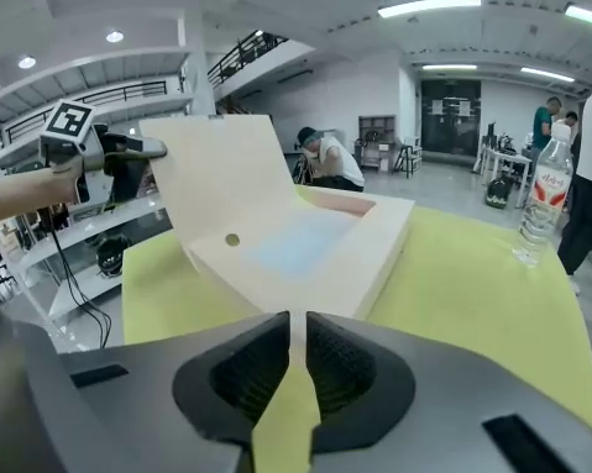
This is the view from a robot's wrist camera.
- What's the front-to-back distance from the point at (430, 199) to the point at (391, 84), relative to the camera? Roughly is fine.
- about 0.5 m
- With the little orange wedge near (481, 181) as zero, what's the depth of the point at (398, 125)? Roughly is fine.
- not in frame
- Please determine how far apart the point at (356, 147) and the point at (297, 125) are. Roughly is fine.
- about 2.1 m
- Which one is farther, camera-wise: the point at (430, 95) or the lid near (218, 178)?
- the point at (430, 95)
